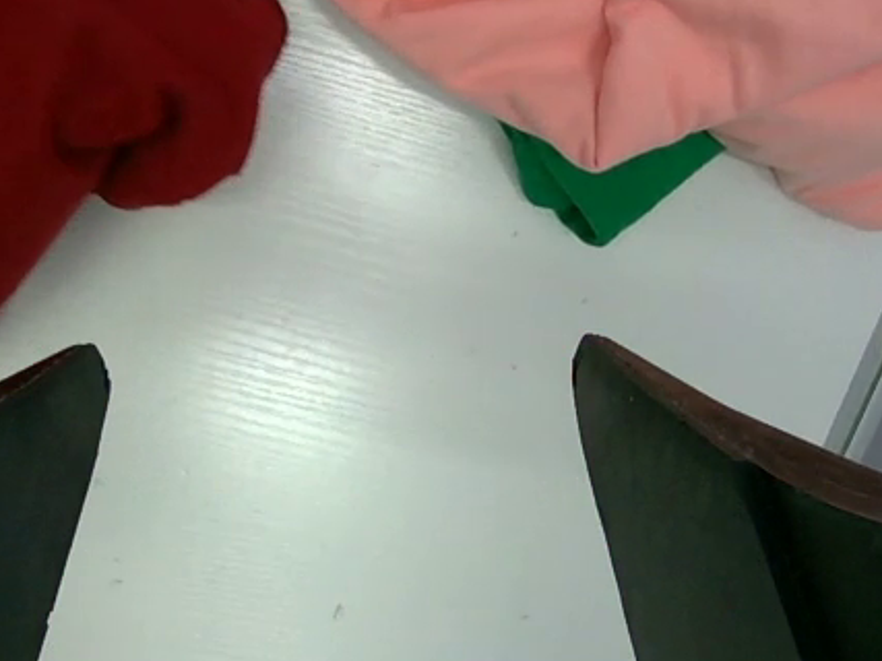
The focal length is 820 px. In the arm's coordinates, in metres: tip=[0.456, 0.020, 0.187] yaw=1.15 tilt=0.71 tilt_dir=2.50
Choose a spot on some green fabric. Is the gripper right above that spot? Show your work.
Green fabric: pixel (600, 205)
Going straight down, the gripper lands at: (276, 230)
Offset right in the image: about 0.110 m
Offset up in the image: about 0.010 m
Image right, in the arm's axes = (cos(yaw), sin(yaw)) = (cos(1.15), sin(1.15)) = (0.408, 0.913)
Image up, in the arm's axes = (-sin(yaw), cos(yaw)) = (-0.913, 0.408)
Move = offset right * image right + offset up * image up = 0.110 * (0.408, 0.913) + 0.010 * (-0.913, 0.408) = (0.036, 0.105) m
Goal = tip + move = (0.456, 0.020) + (0.036, 0.105) = (0.492, 0.125) m
Distance to move = sqrt(0.036^2 + 0.105^2) = 0.111 m
Lined up (within 0.02 m)? 0.111 >= 0.02, so no
